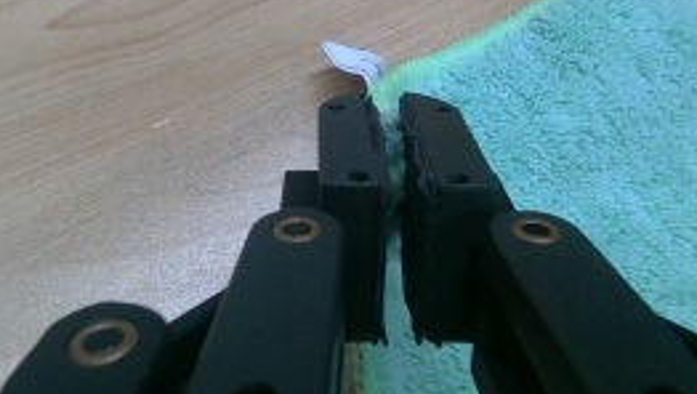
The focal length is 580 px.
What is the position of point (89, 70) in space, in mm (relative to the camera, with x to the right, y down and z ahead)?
(-62, -30, 135)

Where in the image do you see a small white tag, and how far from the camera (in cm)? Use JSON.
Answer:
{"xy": [352, 57], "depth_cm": 14.9}

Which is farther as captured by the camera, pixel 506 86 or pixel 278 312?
pixel 506 86

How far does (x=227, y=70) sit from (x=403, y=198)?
0.07m

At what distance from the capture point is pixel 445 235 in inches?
3.30

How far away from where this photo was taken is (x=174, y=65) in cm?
14.0

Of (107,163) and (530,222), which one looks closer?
(530,222)

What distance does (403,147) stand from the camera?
0.11 meters

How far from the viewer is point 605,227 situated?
0.435 ft

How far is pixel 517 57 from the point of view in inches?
6.26

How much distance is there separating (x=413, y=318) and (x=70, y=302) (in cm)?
6.9

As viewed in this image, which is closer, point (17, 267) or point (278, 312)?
point (278, 312)

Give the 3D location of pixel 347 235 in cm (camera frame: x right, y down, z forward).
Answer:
(0.0, 0.6, 8.5)

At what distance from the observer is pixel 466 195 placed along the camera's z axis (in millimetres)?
83

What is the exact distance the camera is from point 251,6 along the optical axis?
151mm

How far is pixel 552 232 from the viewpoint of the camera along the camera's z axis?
0.08 metres

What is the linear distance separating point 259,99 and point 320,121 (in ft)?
0.13

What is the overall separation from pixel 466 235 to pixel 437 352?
3.0 centimetres
